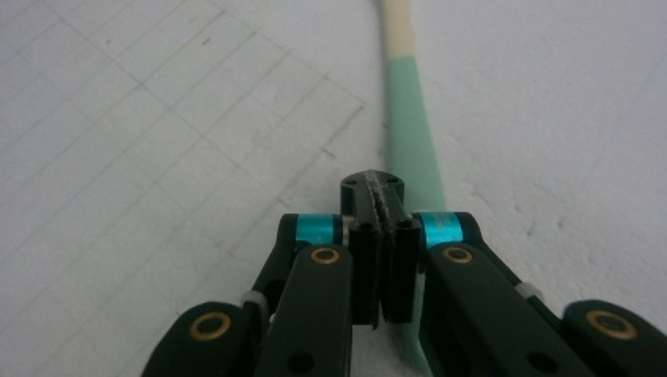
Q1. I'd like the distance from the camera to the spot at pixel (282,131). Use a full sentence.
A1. The spot at pixel (282,131) lies at roughly 5.0 inches from the camera.

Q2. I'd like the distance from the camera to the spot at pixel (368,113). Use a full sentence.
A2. The spot at pixel (368,113) lies at roughly 5.0 inches from the camera.

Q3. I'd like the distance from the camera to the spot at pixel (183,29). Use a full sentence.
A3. The spot at pixel (183,29) lies at roughly 5.8 inches from the camera.

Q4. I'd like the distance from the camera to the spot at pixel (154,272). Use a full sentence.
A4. The spot at pixel (154,272) lies at roughly 4.4 inches from the camera.

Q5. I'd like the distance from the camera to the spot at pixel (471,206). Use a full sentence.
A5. The spot at pixel (471,206) lies at roughly 4.4 inches from the camera.

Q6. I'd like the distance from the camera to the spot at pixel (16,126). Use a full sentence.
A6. The spot at pixel (16,126) lies at roughly 5.4 inches from the camera.

